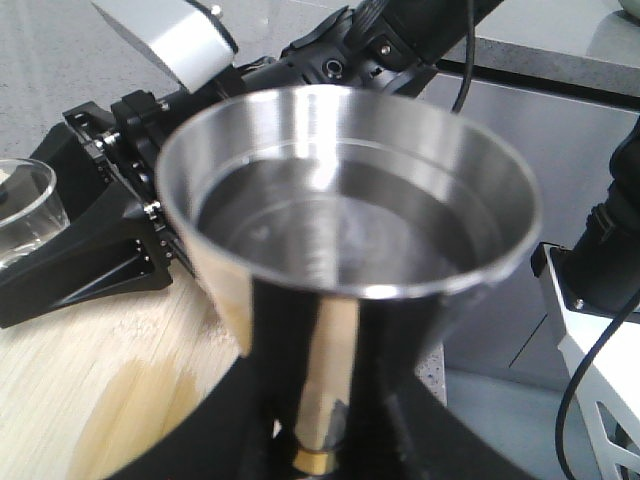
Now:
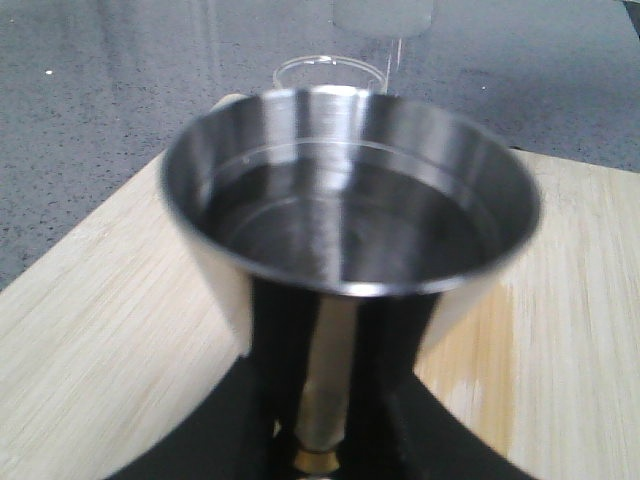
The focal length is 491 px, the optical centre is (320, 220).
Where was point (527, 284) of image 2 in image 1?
hidden
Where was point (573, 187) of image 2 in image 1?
hidden
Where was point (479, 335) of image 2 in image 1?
hidden
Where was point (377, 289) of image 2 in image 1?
moved
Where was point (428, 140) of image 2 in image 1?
moved
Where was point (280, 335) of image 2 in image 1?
on the gripper
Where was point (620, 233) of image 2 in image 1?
hidden
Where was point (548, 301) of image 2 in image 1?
hidden
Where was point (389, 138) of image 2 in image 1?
moved
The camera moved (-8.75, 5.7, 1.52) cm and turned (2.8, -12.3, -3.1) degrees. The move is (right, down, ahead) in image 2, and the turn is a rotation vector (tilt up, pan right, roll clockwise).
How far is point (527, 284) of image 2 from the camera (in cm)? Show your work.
In image 1: hidden, so can't triangulate
Estimated depth: about 20.9 cm
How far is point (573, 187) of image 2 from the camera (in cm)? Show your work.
In image 1: hidden, so can't triangulate
Estimated depth: about 26.8 cm
